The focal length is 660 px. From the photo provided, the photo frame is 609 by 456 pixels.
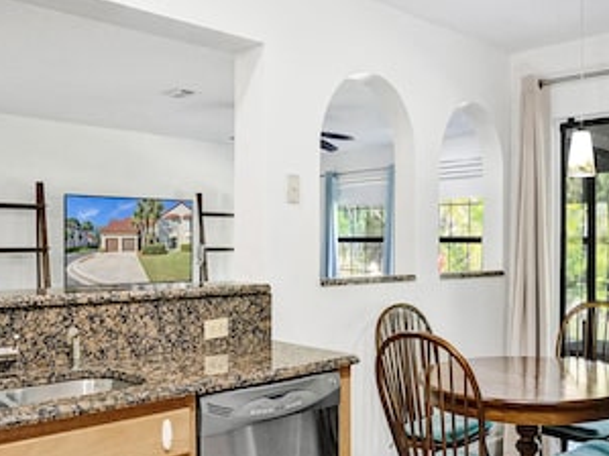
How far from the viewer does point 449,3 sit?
3.36 metres

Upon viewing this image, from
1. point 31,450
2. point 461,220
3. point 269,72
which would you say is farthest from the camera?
point 461,220

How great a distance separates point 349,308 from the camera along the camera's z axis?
10.5 feet

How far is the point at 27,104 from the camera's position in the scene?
6.01 meters

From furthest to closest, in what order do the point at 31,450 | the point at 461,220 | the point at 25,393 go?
1. the point at 461,220
2. the point at 25,393
3. the point at 31,450

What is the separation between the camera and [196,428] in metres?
2.02

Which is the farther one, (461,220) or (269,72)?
(461,220)

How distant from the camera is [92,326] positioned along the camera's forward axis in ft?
7.85

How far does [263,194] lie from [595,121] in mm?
2218

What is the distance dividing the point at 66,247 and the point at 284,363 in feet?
16.1

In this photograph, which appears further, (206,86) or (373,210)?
(373,210)

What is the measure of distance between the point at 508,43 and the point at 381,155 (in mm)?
3613

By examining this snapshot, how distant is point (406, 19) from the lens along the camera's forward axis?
3.52 m

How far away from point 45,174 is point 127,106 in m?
1.19

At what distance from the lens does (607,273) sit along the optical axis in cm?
384

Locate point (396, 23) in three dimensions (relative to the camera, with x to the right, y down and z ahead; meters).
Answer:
(0.49, -1.06, 3.47)

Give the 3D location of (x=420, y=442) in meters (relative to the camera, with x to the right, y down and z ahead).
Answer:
(0.41, 0.76, 2.27)

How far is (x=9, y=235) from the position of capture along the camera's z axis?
6.41 meters

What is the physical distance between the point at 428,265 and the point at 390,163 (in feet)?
13.1

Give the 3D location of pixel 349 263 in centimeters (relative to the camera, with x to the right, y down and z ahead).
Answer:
(56, 43, 787)

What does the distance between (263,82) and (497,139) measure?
69.8 inches

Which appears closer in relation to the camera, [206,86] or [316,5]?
[316,5]

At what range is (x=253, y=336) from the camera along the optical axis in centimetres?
282
